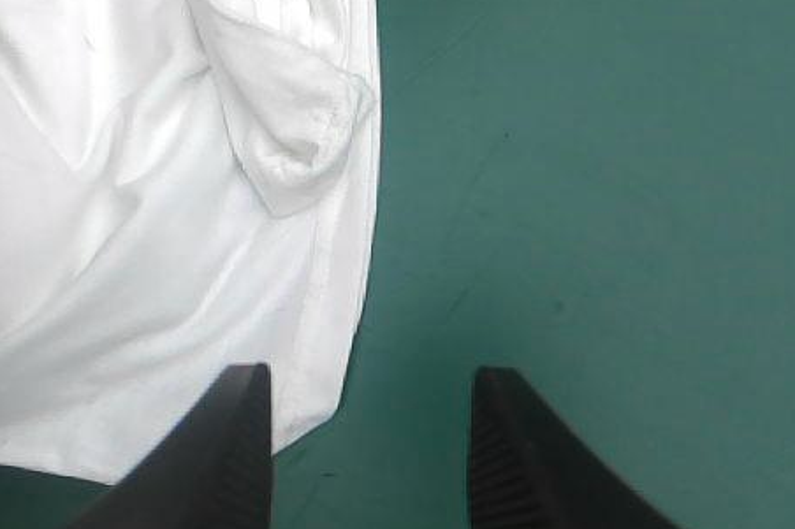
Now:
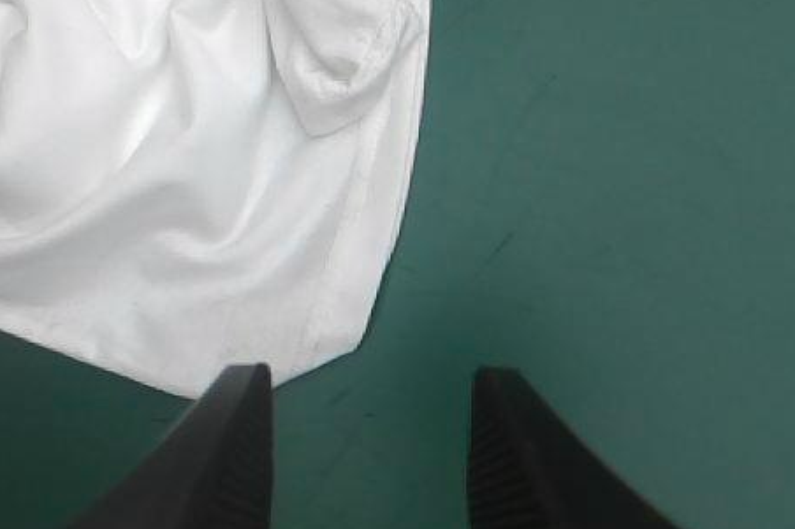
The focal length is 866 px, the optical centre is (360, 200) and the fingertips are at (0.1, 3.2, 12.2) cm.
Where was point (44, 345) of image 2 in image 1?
out of view
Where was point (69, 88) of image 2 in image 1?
[15, 204]
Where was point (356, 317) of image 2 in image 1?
[327, 396]
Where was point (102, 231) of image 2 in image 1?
[58, 341]
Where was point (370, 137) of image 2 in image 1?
[330, 212]
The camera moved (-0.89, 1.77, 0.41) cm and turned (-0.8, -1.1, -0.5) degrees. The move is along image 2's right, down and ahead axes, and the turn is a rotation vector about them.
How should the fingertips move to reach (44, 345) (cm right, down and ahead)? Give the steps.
Same point in image 1: out of view, so can't triangulate
Depth ≈ 33.4 cm
Right of the camera = (x - centre x) * depth / focal length = (44 - 360) * 33.4 / 866 = -12.2 cm
Down from the camera = (y - centre y) * depth / focal length = (345 - 200) * 33.4 / 866 = 5.6 cm
Offset = (right, down, depth) - fingertips = (-12.2, 5.6, 33.4) - (0.1, 3.2, 12.2) = (-12.3, 2.4, 21.2) cm
Would closing now pinch that exact spot? no
